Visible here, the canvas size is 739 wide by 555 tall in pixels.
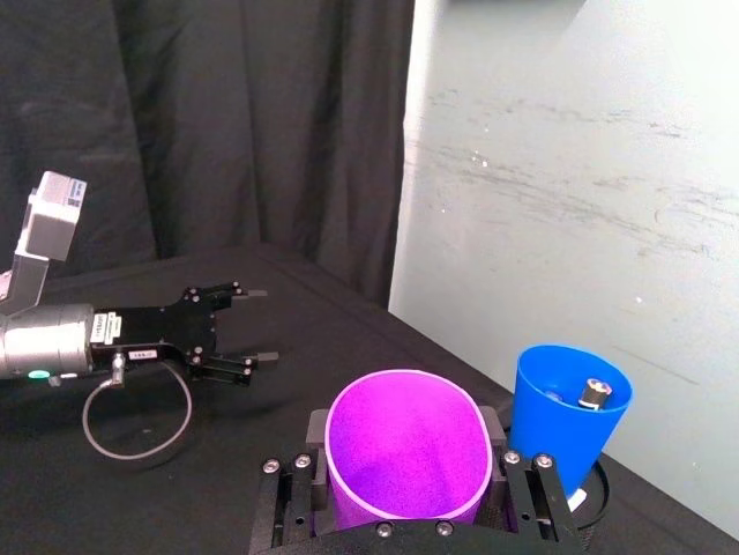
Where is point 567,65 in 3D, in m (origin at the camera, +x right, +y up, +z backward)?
(0.300, 0.321, -0.681)

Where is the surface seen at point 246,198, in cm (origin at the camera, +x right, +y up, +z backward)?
(-23.1, 15.1, -86.0)

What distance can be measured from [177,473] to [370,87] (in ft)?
2.417

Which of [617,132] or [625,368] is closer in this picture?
[617,132]

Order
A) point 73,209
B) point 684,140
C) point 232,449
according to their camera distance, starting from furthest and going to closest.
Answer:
point 684,140 → point 232,449 → point 73,209

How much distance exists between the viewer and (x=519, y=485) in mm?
132

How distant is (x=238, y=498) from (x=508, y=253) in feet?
2.091

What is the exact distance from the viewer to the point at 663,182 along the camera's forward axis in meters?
0.616

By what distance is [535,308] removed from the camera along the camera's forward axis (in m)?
0.827

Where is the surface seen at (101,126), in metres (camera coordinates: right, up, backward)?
(-0.403, 0.229, -0.680)

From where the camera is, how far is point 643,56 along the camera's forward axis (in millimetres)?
600

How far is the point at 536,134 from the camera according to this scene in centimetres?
74.7

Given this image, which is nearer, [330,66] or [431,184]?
[330,66]

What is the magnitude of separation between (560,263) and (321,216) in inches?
18.80

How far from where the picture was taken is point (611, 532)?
372 mm

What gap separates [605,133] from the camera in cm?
66.1

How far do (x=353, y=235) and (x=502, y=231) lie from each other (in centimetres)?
32.2

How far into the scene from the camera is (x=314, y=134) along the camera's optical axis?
34.34 inches

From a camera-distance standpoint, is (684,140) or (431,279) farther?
(431,279)

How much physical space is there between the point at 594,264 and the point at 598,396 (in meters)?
0.530

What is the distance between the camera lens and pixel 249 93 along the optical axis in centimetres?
77.9

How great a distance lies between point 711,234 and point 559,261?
221 millimetres

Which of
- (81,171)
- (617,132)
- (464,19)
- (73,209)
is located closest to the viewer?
(73,209)
